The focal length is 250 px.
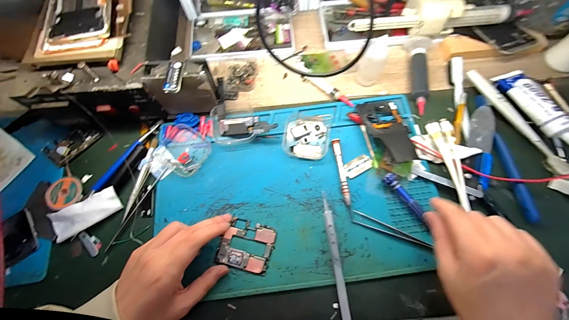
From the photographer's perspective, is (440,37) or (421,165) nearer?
(421,165)

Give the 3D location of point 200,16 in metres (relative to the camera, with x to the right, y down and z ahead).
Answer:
(-0.153, -0.261, 0.458)

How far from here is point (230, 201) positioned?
343 millimetres

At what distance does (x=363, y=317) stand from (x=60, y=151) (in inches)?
18.40

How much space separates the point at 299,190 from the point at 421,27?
31.6 cm

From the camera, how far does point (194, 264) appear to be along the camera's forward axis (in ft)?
1.028

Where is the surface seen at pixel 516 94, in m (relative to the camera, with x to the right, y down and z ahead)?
(0.335, -0.095, 0.364)

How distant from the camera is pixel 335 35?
44.8cm

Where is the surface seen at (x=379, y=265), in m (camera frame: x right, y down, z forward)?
(0.115, 0.129, 0.307)

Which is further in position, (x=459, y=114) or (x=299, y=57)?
(x=299, y=57)

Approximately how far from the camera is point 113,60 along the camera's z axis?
312 mm

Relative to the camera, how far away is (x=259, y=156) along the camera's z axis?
368mm

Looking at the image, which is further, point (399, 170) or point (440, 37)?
point (440, 37)

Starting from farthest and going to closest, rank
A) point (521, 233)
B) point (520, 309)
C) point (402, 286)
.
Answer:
point (402, 286) > point (521, 233) > point (520, 309)

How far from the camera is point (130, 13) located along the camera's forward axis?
342 mm

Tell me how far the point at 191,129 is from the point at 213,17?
23.6 cm

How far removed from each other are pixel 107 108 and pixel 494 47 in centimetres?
58.6

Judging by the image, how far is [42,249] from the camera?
327mm

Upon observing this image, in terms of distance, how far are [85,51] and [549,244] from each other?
2.094 feet

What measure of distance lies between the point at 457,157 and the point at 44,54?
543mm

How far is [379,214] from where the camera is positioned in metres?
0.332

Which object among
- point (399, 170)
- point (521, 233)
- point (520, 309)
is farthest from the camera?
point (399, 170)

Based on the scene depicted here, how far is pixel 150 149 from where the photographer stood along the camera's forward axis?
14.36 inches
